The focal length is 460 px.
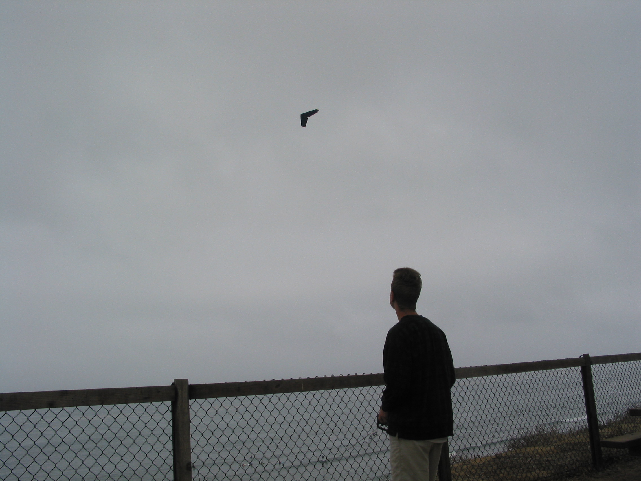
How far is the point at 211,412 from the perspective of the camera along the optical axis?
118 feet

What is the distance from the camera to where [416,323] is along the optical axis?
2.87 metres

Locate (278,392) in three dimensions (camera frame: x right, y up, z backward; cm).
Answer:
(-31, -113, -339)

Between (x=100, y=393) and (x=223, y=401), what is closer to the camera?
(x=100, y=393)

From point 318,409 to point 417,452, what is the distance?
1199 inches

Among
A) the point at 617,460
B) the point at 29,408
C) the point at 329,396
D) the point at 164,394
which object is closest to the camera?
the point at 29,408

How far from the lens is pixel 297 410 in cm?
458

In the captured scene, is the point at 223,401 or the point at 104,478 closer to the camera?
the point at 223,401

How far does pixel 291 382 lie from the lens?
3471mm

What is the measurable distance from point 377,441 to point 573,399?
34.1 feet

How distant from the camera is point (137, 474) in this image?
14133 millimetres

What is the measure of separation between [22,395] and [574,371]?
17.9 ft

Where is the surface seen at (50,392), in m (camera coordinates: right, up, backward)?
(-1.61, -0.90, -2.71)

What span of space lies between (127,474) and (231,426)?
18711 mm

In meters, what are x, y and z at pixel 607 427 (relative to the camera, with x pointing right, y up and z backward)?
(4.46, -2.91, -7.07)

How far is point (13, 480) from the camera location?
14.0 meters

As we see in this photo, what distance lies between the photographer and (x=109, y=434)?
92.2ft

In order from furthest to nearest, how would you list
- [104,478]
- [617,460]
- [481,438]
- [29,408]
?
1. [481,438]
2. [104,478]
3. [617,460]
4. [29,408]

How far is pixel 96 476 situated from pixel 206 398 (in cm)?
104

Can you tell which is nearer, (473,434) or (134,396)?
(134,396)

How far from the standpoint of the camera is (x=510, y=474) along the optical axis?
18.6ft

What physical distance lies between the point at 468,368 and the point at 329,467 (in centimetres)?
913

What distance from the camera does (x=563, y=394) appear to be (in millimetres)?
9523
